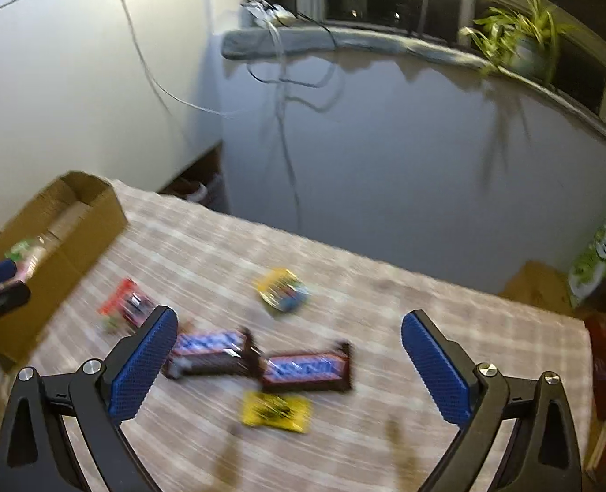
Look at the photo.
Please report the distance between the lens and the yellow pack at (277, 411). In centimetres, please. I'd say 17.1 cm.
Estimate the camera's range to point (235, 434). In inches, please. 6.4 in.
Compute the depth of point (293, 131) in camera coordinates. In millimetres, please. Estimated at 634 mm.
